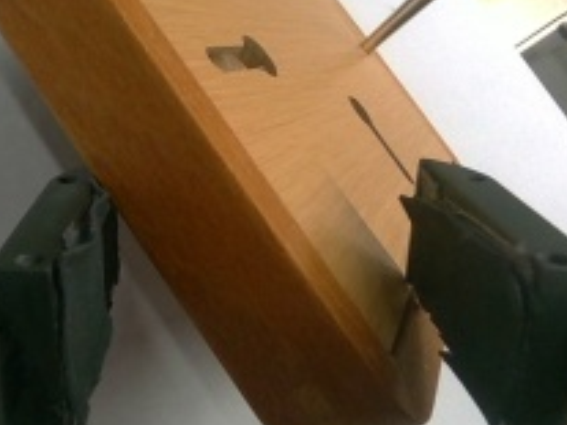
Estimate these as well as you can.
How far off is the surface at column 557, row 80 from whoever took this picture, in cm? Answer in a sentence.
Measured from the camera, the surface at column 557, row 80 is 163.7 cm away.
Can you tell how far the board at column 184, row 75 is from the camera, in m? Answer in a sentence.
The estimated depth of the board at column 184, row 75 from the camera is 0.079 m.
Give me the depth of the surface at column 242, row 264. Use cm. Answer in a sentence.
In this image, the depth of the surface at column 242, row 264 is roughly 8.0 cm.
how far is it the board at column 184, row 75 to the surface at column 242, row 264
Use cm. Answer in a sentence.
The 3D distance between the board at column 184, row 75 and the surface at column 242, row 264 comes to 2.7 cm.
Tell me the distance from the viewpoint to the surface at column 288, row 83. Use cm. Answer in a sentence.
The distance between the lens and the surface at column 288, row 83 is 11.8 cm.
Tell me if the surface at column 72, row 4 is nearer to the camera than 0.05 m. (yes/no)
no
